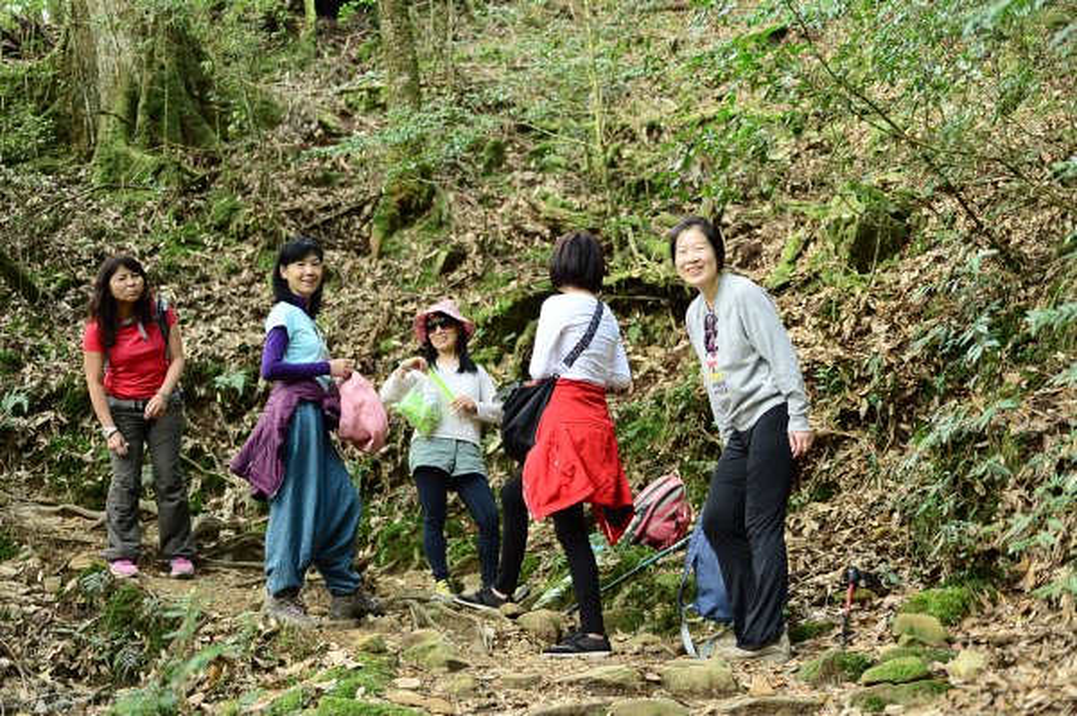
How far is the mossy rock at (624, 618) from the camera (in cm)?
626.6
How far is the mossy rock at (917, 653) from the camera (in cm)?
439.1
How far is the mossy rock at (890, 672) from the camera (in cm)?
414.5
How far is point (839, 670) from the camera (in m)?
4.547
